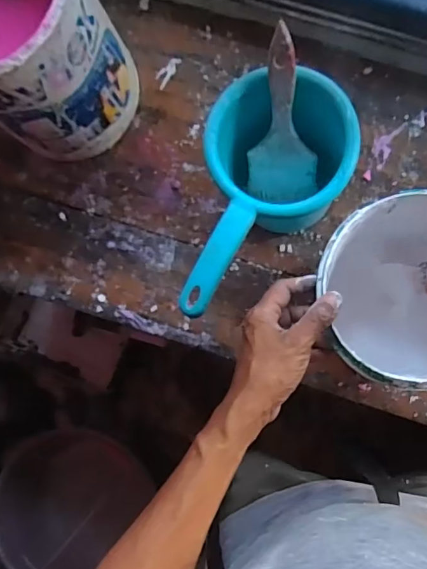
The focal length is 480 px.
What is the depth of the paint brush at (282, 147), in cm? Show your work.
Edge pixels: (280, 19), (280, 205)
Real size across the line of sight ≈ 19.1 cm
Size in pixels = 205 − 19 = 186 px
Distance from the camera = focal length × real size / size in pixels = 480 × 19.1 / 186 = 49.3 cm
